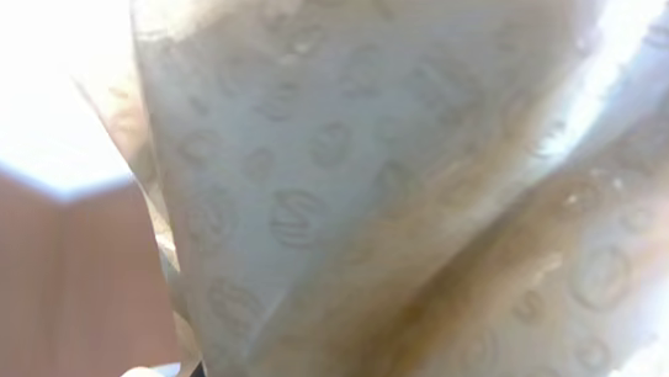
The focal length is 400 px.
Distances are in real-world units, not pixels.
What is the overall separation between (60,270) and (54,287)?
0.026 metres

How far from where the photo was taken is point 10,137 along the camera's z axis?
22.86 inches

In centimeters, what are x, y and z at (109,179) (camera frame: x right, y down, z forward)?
(-36.5, -1.5, 63.8)

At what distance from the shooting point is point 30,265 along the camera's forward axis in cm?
60.0

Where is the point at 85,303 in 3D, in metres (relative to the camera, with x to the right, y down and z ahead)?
(-0.354, 0.164, 0.555)

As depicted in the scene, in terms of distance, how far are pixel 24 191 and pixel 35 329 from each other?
0.759ft

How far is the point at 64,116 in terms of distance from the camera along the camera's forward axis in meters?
0.557

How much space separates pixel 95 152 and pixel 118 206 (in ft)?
0.316

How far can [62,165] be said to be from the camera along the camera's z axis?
641 millimetres

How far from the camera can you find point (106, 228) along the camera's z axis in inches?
23.60

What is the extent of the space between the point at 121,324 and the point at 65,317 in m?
0.096

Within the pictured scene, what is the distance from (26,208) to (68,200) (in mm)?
69

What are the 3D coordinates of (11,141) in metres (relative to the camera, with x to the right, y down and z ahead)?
(-0.486, -0.071, 0.589)

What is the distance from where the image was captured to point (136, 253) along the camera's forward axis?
0.570 m

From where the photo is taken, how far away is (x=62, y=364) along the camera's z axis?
1.722 ft

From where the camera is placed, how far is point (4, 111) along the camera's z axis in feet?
1.776

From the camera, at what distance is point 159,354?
0.501 metres
